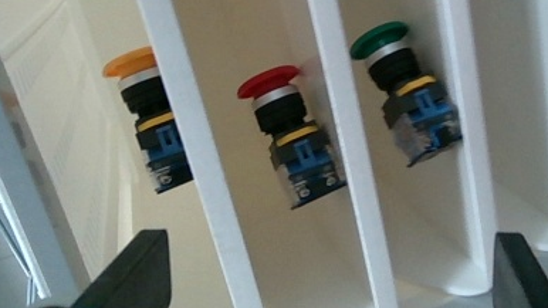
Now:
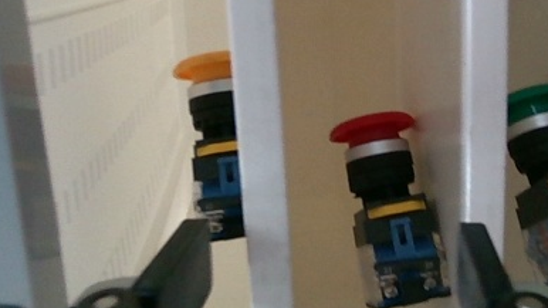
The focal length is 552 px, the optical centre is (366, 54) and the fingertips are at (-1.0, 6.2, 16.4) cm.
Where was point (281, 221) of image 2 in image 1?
[216, 162]
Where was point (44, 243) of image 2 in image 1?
[56, 213]
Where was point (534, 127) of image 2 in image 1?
[383, 55]
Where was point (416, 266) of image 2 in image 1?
[319, 171]
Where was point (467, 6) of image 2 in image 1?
out of view
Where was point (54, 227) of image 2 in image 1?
[57, 199]
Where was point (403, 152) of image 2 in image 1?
[294, 94]
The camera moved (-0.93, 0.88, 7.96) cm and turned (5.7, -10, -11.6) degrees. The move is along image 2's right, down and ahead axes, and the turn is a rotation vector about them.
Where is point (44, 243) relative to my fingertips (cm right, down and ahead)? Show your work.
Match in image 1: (56, 213)
Lens distortion: small
With the camera's turn undone = (56, 213) rotated by (-5.7, 10, 11.6) degrees = (137, 205)
Disparity in x = 137 - 44 = 93 px
Pixels from centre = 137 - 366 = -229 px
Depth = (focal length · move right - pixels from centre · move ahead) / disparity = (552 · (-0.93) - (-229) · 7.96) / 93 = (-513.36 - (-1822.84)) / 93 = 1309.48 / 93 = 14.1 cm
Right of the camera = (x - centre x) · depth / focal length = (44 - 366) · 14.1 / 552 = -8.2 cm
Down from the camera = (y - centre y) · depth / focal length = (243 - 54) · 14.1 / 552 = 4.8 cm
Offset = (right, down, depth) - fingertips = (-8.2, 4.8, 14.1) - (-1.0, 6.2, 16.4) = (-7.2, -1.4, -2.3) cm
Between the fingers? no
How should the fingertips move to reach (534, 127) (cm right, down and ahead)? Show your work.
Match in image 1: (383, 55)
Lens distortion: small
With the camera's turn undone = (383, 55) rotated by (-5.7, 10, 11.6) degrees = (475, 124)
Disparity in x = 475 - 534 = -59 px
Pixels from centre = 475 - 366 = 109 px
Depth = (focal length · move right - pixels from centre · move ahead) / disparity = (552 · (-0.93) - 109 · 7.96) / (-59) = (-513.36 - 867.64) / (-59) = -1381 / (-59) = 23.4 cm
Right of the camera = (x - centre x) · depth / focal length = (534 - 366) · 23.4 / 552 = 7.1 cm
Down from the camera = (y - centre y) · depth / focal length = (127 - 54) · 23.4 / 552 = 3.1 cm
Offset = (right, down, depth) - fingertips = (7.1, 3.1, 23.4) - (-1.0, 6.2, 16.4) = (8.1, -3.1, 7.0) cm
Between the fingers? no
